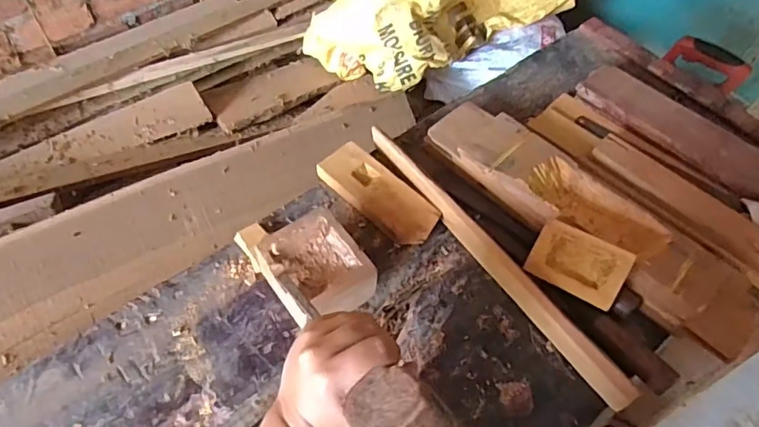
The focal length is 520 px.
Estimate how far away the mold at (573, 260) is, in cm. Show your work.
Opposite edges: (536, 240), (623, 285)
Physical span ≈ 10.3 cm
Span in pixels = √((623 - 536)² + (285 - 240)²) = 98 px
Depth = focal length · physical span / span in pixels = 520 · 10.3 / 98 = 54.7 cm
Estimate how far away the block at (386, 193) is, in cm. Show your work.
Opposite edges: (326, 157), (427, 238)
Physical span ≈ 15.6 cm
Span in pixels = √((427 - 326)² + (238 - 157)²) = 129 px
Depth = focal length · physical span / span in pixels = 520 · 15.6 / 129 = 62.9 cm
